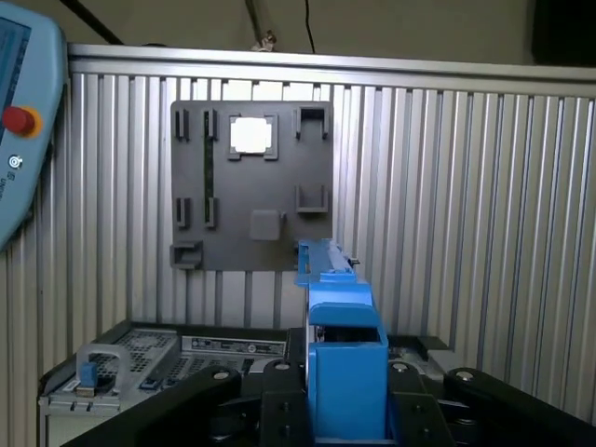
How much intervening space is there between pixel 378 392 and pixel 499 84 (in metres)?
0.500

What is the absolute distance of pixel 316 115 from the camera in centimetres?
45.8

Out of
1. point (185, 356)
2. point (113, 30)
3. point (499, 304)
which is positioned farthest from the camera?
point (113, 30)

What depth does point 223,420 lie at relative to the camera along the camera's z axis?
0.094m

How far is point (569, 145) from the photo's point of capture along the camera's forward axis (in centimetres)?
47.5

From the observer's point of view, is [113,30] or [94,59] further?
[113,30]

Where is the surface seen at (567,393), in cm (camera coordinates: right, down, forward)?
(37.0, 23.2, 49.9)

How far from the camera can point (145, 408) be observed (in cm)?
8.2

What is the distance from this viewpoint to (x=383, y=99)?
1.541 feet

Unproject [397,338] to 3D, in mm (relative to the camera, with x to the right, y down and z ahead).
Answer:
(127, 147, 473)

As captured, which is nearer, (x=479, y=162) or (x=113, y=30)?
(x=479, y=162)

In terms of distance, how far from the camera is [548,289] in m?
0.487

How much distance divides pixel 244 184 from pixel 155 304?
0.200 metres

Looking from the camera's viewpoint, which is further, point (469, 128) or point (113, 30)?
point (113, 30)

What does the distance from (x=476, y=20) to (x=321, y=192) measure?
47.71 inches

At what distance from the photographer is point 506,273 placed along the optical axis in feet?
1.592

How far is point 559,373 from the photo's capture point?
0.497 meters

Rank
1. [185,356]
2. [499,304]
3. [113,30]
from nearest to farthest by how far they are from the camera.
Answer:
[185,356], [499,304], [113,30]

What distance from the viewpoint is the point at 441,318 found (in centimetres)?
48.8

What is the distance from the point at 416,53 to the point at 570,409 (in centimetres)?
115.9

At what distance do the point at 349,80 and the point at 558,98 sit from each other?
0.901 feet

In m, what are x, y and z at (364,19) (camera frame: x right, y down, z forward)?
(0.226, -0.722, 1.264)

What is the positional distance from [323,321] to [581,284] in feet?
1.767
